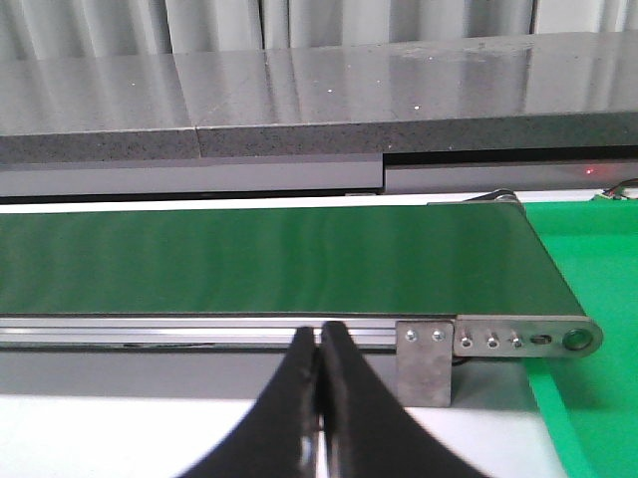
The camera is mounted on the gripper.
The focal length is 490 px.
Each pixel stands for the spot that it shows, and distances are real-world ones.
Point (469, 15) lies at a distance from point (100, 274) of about 107.6 centimeters.
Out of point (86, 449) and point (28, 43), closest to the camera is point (86, 449).
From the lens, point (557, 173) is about 58.9 centimeters away.
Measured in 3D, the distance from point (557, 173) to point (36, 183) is 65.7 centimeters.
